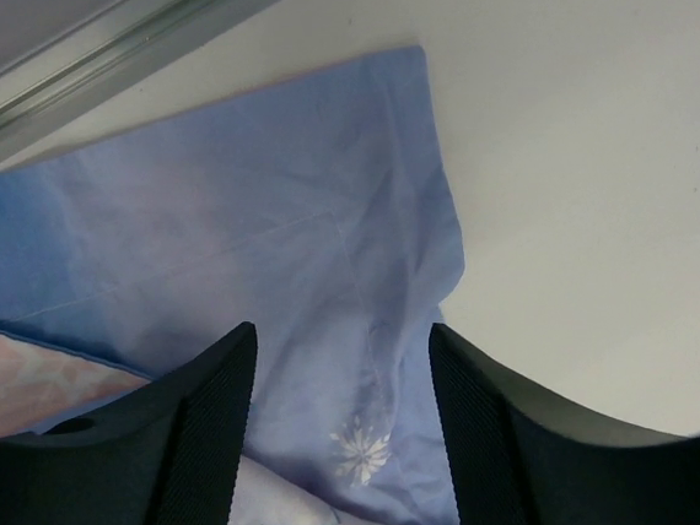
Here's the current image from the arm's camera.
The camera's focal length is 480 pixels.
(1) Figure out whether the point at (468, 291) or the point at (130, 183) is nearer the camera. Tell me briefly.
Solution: The point at (130, 183) is nearer.
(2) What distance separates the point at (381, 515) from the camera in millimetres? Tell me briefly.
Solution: I'd estimate 226 millimetres.
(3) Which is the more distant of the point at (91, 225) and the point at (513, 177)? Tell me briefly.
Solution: Probably the point at (513, 177).
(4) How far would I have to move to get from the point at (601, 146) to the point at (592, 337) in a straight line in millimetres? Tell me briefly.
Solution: Just about 90 millimetres.
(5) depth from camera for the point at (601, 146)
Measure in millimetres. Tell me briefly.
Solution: Around 202 millimetres.
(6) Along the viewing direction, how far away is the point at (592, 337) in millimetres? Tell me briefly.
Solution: Close to 229 millimetres.
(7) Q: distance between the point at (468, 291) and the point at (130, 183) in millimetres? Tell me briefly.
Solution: Roughly 140 millimetres in a straight line.
